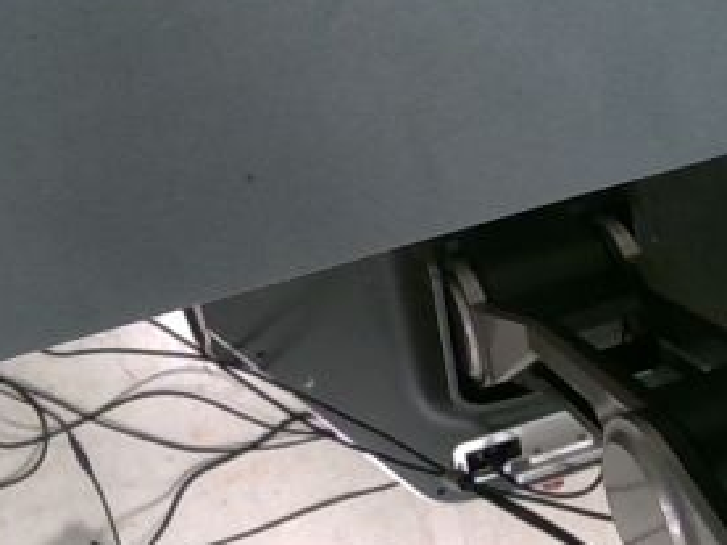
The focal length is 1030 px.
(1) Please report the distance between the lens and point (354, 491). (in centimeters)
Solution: Approx. 159.5 centimeters
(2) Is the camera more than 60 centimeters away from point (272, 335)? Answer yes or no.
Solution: Yes
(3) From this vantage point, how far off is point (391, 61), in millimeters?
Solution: Approx. 252 millimeters
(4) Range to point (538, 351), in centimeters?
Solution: Approx. 84.0 centimeters
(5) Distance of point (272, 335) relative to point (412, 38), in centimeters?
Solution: Approx. 74.7 centimeters
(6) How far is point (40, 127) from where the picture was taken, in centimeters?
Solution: Approx. 23.7 centimeters
